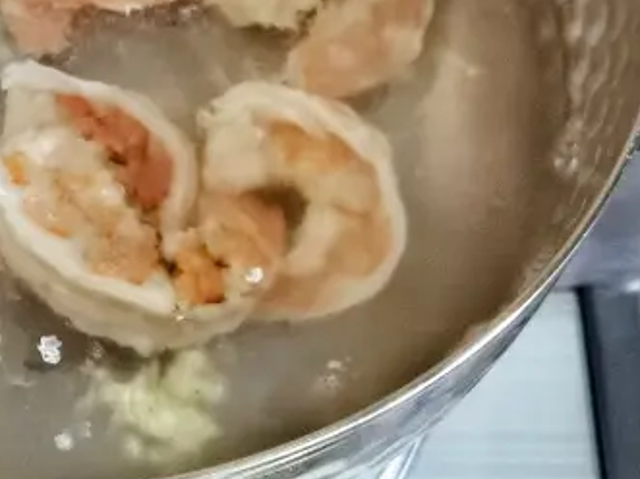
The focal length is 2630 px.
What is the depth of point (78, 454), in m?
0.389
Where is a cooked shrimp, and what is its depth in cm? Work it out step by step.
Location: (107, 215)
Edges: (2, 76), (203, 338)
Apparent size = √((203 − 2)² + (338 − 76)²) = 330 px
True size ≈ 5.1 cm
Distance from the camera = focal length × true size ÷ apparent size = 2630 × 5.1 ÷ 330 = 40.6 cm
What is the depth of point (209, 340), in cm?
39.8
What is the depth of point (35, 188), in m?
0.407
